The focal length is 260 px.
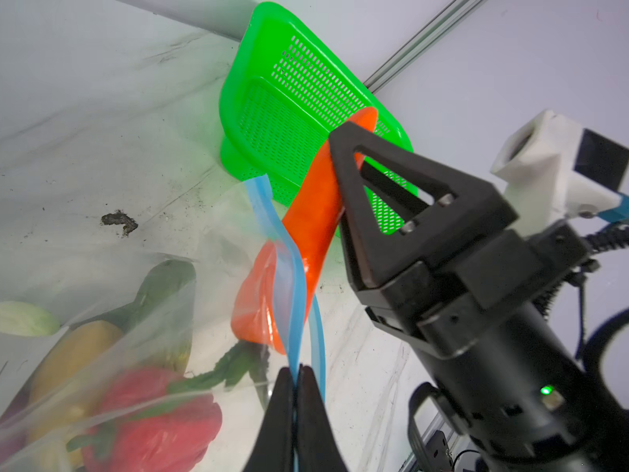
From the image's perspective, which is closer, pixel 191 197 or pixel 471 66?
pixel 191 197

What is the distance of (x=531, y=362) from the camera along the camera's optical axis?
0.361 ft

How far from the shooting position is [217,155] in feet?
1.178

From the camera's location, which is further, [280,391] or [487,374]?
[487,374]

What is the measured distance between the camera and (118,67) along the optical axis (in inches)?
11.82

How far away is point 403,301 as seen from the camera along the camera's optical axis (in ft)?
0.349

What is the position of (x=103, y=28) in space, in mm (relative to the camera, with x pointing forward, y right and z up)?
(299, -254, 233)

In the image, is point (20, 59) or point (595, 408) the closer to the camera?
point (595, 408)

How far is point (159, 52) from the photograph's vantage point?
1.115 feet

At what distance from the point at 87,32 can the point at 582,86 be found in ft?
2.450

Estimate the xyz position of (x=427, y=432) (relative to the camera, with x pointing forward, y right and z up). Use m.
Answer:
(0.512, 0.207, -0.341)

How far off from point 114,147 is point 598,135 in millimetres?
389

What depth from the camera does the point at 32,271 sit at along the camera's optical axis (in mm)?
213

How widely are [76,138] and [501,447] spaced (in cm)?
39.2

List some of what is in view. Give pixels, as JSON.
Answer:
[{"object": "zipper", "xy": [287, 281]}]

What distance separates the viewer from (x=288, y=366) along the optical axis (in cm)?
9.2

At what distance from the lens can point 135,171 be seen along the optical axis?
0.937ft

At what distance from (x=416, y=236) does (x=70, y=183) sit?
31.3 cm
